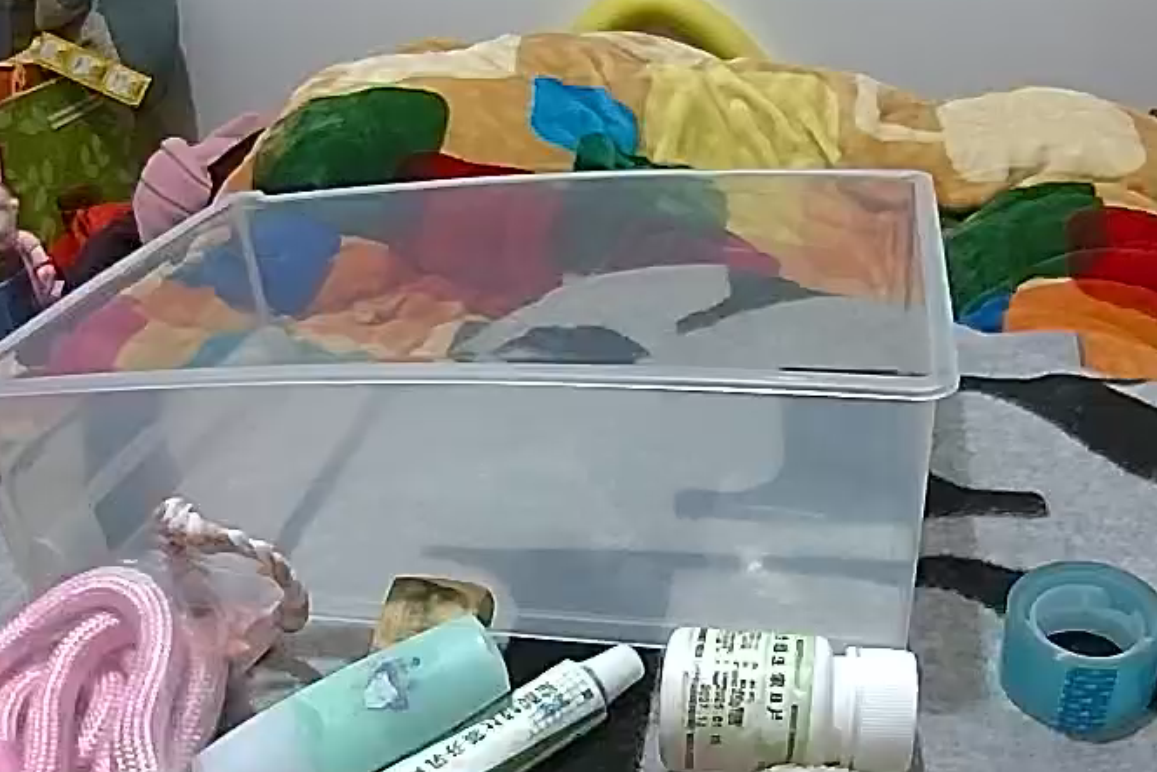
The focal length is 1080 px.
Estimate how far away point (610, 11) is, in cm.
163.4
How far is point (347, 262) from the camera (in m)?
0.381
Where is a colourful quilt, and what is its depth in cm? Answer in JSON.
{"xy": [1096, 220], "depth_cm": 68.1}
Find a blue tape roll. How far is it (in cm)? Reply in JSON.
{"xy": [1096, 692], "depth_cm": 21.1}
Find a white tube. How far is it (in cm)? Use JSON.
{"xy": [544, 715], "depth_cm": 22.1}
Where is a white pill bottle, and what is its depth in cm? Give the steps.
Location: (737, 699)
Edge pixels: (657, 702), (917, 702)
Size in pixels = 917 - 657 = 260 px
Physical size ~ 5.0 cm
Distance = focal length * physical size / size in pixels = 1080 * 5.0 / 260 = 20.8 cm
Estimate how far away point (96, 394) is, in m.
0.242
